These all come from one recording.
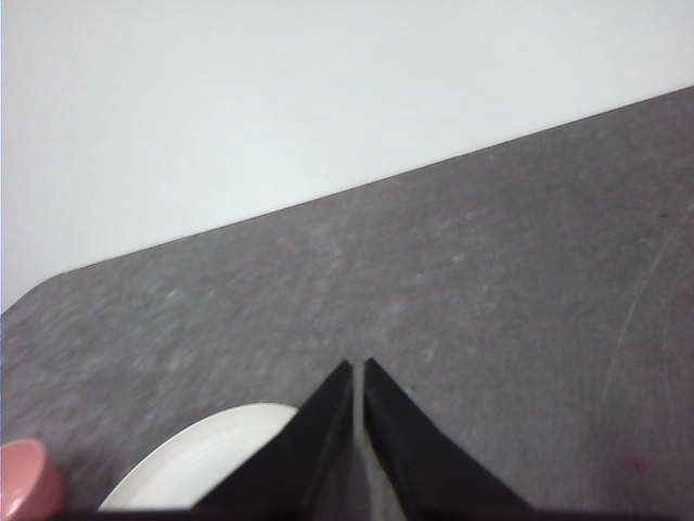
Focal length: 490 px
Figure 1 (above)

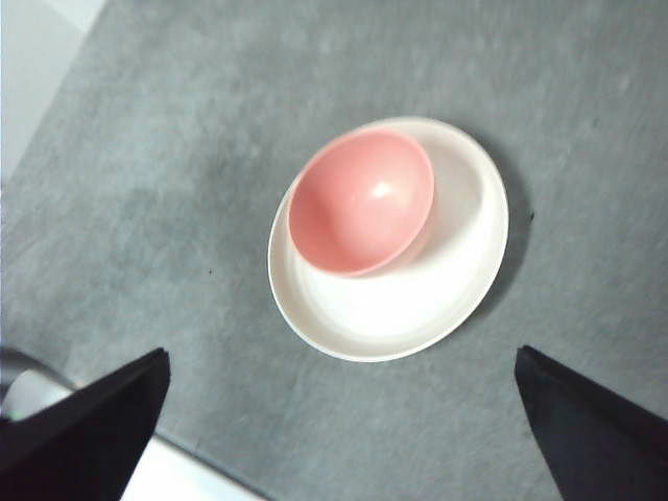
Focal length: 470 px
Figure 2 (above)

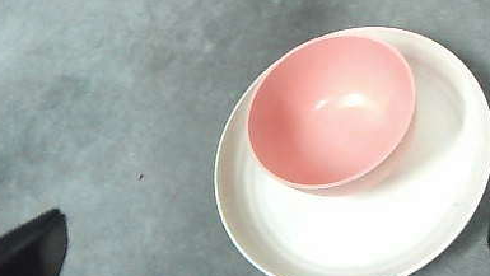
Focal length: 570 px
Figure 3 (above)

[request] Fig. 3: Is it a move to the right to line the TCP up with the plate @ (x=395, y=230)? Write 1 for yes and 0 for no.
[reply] 1
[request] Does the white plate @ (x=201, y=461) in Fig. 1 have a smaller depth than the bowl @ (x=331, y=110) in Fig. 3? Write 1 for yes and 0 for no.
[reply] 1
